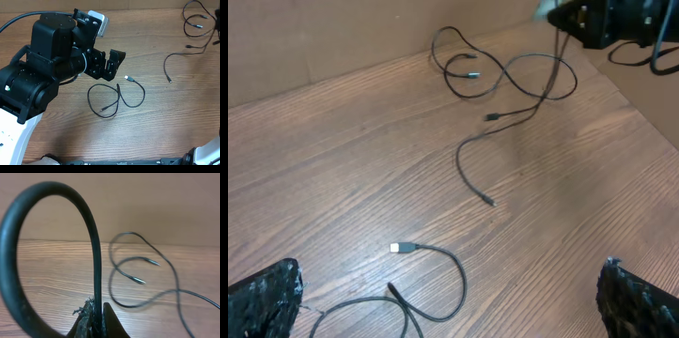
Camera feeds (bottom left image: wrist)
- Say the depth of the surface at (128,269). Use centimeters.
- It's 41.6 centimeters away.
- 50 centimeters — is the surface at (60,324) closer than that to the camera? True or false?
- True.
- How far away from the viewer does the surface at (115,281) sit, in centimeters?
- It's 39.8 centimeters away.
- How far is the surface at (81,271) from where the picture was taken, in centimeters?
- 41.7 centimeters from the camera.
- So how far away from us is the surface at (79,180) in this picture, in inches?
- Estimated at 11.7 inches.
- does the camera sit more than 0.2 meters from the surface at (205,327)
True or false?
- True.
